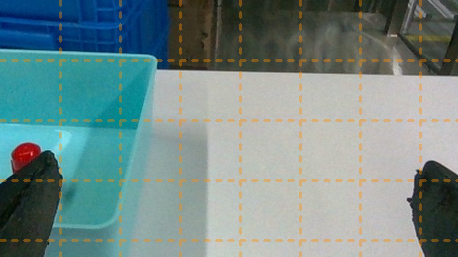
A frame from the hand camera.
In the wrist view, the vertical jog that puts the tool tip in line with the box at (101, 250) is 7in down.
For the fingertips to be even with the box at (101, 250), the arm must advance 5in.
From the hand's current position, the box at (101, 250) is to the left.
